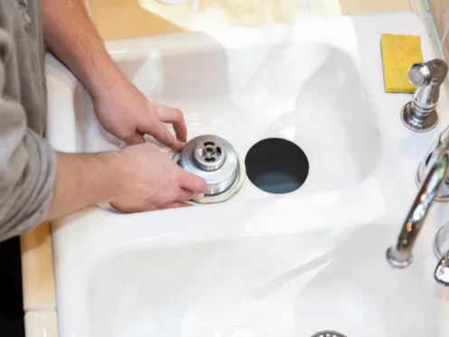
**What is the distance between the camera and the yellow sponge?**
Somewhere near 4.4 ft.

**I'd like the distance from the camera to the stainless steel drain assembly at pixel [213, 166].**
The stainless steel drain assembly at pixel [213, 166] sits about 4.4 ft away.

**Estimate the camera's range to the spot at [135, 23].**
Approximately 4.6 ft.

